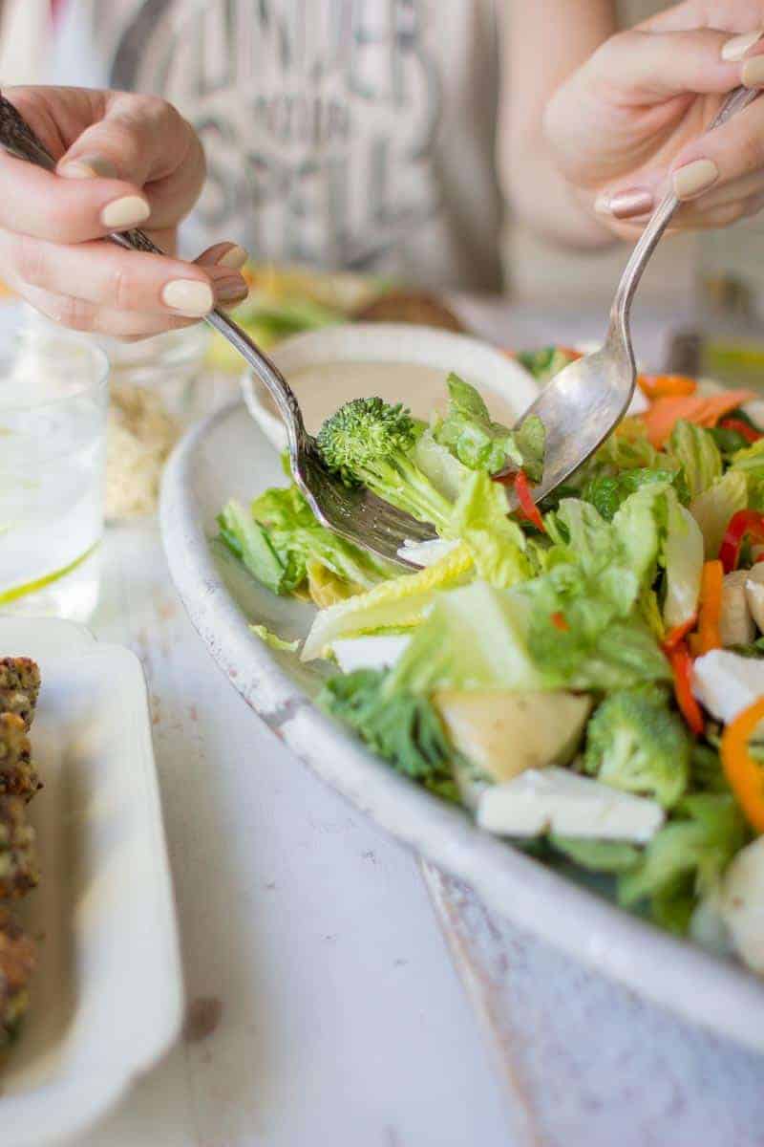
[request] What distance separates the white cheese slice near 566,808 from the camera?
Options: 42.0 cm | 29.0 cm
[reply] 42.0 cm
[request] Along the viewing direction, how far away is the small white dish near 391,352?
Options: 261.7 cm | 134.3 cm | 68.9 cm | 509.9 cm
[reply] 68.9 cm
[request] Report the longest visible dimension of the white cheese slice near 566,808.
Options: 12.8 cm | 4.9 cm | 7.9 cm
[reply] 4.9 cm
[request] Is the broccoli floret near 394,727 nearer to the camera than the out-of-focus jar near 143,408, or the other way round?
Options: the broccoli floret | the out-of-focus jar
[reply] the broccoli floret
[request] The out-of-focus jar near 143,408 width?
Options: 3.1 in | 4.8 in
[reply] 3.1 in
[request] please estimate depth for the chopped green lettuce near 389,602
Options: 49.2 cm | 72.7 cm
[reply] 49.2 cm
